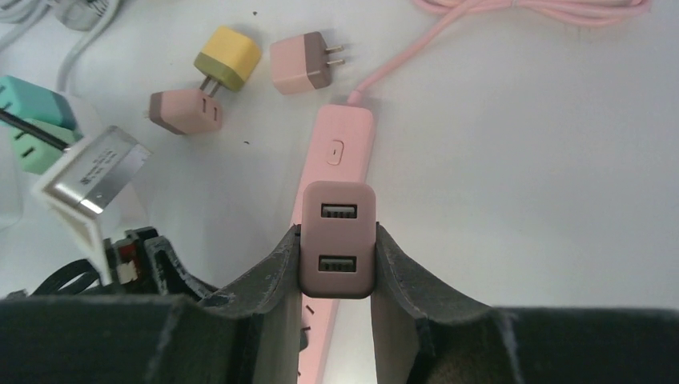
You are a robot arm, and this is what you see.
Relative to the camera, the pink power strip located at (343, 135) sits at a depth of 258 millimetres.
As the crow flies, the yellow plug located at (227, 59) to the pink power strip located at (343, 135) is 128 millimetres.
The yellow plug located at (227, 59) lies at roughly 296 millimetres from the camera.
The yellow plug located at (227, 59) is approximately 44 millimetres in width.
